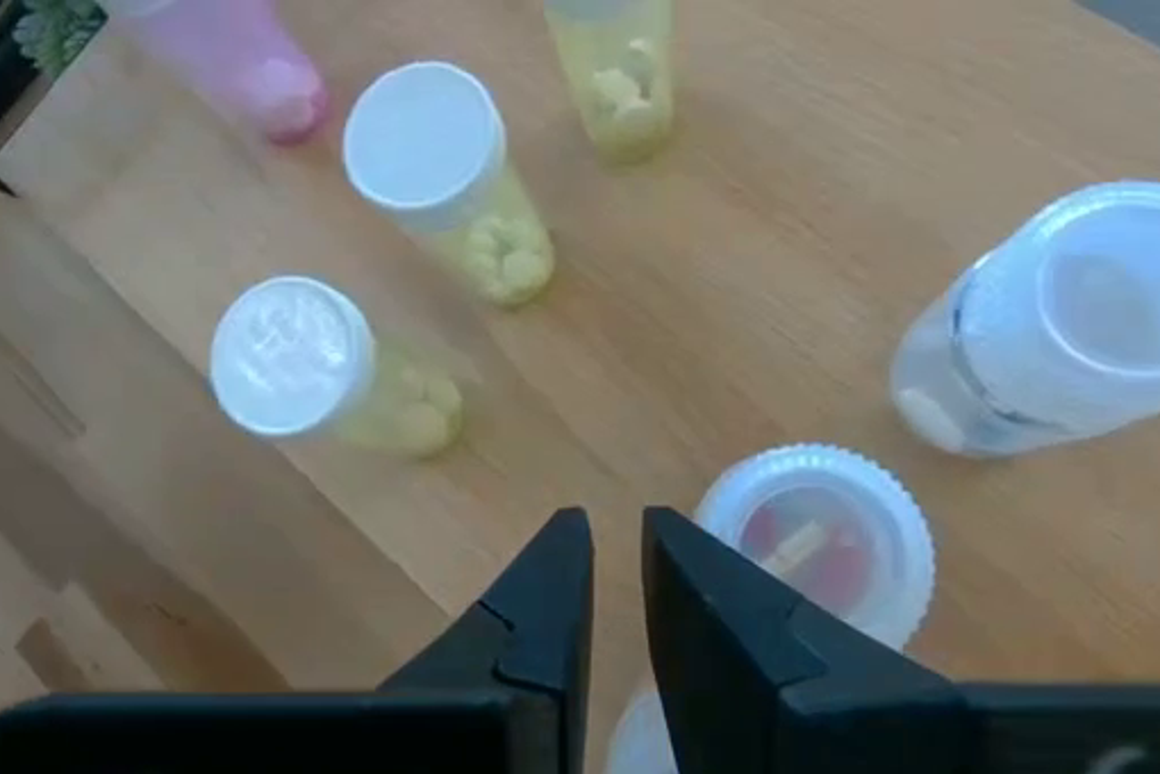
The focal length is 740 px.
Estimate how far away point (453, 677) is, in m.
0.060
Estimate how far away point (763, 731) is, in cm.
6.1
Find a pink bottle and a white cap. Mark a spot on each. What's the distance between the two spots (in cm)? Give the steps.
Pink bottle: at (224, 44), depth ≈ 16.0 cm
White cap: at (294, 344), depth ≈ 11.8 cm
Difference across the image ≈ 7.6 cm
Depth difference = 16.0 - 11.8 = 4.2 cm
Total distance = √(difference across the image² + depth difference²) = √(7.6² + 4.2²) = 8.7 cm
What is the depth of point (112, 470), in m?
0.357
